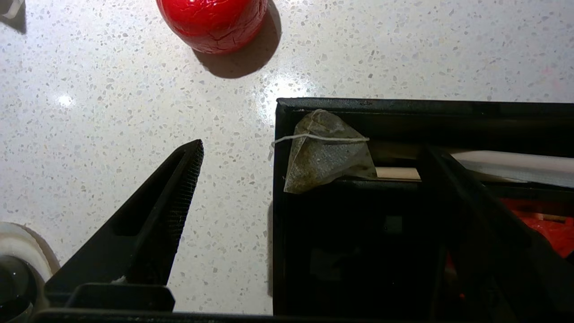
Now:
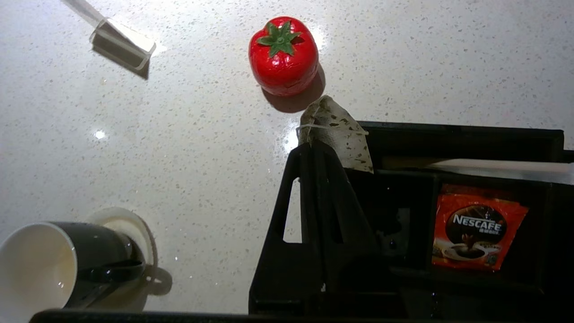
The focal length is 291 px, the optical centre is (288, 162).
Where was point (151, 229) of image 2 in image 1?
[54, 249]
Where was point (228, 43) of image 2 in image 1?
out of view
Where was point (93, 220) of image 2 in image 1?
out of view
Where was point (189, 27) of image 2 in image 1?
out of view
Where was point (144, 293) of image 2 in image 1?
out of view
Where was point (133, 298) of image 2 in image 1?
out of view
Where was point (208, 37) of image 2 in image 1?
out of view
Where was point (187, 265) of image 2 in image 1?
hidden
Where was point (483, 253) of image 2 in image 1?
hidden
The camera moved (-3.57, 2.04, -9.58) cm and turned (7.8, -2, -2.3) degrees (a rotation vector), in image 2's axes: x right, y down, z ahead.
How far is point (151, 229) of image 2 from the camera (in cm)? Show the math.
In image 1: (54, 249)
Lens distortion: small
Without the rotation = (54, 249) rotated by (-7.8, 2, 2.3) degrees = (55, 281)
Shift in x = 55 - 151 = -96 px
Pixels from centre = 55 - 288 = -233 px
Depth = (focal length * move right - pixels from centre * move ahead) / shift = (291 * (-3.57) - (-233) * (-9.58)) / (-96) = (-1038.87 - 2232.14) / (-96) = -3271.01 / (-96) = 34.1 cm
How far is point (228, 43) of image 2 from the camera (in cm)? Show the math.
In image 1: out of view, so can't triangulate
Depth by eye ~ 35.8 cm
